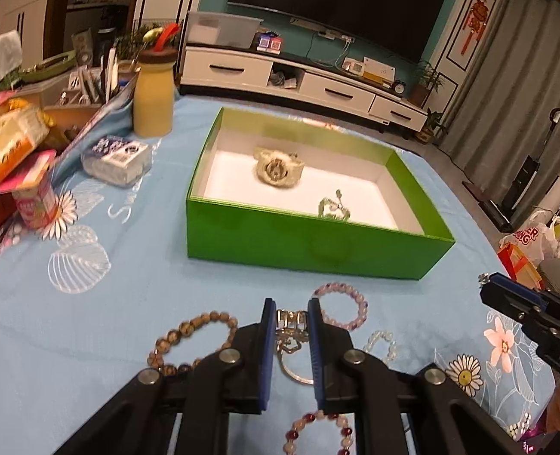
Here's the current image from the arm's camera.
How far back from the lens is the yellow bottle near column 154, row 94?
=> 33.1 cm
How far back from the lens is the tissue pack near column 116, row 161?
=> 26.5 cm
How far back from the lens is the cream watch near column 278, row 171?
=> 34.0 cm
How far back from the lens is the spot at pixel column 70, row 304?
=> 16.9 cm
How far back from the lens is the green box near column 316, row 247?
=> 23.7 cm
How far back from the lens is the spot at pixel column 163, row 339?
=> 17.3 cm
